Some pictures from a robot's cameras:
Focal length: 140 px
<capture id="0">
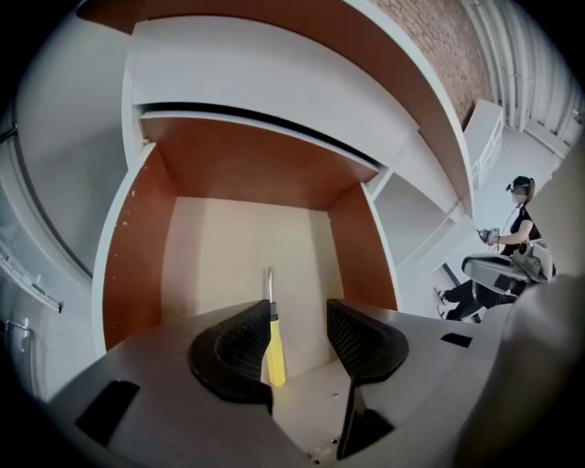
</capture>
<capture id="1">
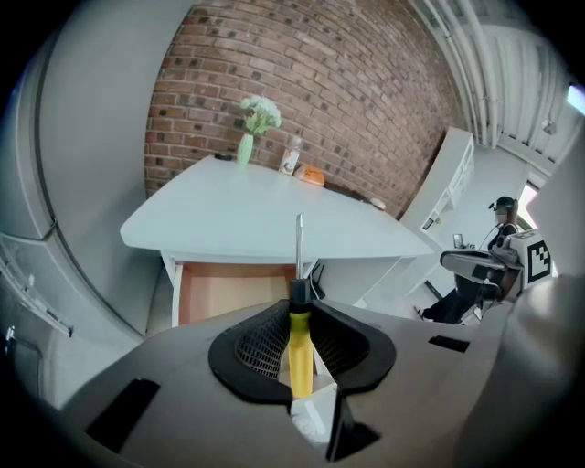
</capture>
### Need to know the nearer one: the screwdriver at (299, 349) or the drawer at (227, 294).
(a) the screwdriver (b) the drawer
a

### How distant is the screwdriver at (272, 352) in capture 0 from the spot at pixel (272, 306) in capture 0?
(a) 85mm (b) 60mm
b

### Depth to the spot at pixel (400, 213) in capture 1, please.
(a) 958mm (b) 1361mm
b

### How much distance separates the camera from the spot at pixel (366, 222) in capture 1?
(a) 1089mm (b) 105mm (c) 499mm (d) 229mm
c

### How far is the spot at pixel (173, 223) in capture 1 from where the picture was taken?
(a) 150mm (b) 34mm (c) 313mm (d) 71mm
a

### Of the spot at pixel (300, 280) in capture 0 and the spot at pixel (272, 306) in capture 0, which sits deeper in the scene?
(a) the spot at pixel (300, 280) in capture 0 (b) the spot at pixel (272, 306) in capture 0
a

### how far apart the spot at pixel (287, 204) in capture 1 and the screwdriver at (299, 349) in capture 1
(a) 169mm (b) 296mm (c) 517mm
b

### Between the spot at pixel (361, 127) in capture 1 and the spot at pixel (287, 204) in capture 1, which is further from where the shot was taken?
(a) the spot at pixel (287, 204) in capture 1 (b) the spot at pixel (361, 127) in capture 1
b

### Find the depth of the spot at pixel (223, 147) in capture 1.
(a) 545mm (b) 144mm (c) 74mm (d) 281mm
a

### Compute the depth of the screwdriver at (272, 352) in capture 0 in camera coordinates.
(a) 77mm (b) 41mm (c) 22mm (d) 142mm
d

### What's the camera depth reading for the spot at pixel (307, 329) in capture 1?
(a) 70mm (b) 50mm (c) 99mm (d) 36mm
c

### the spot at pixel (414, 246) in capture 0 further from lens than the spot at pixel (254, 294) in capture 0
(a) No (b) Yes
b

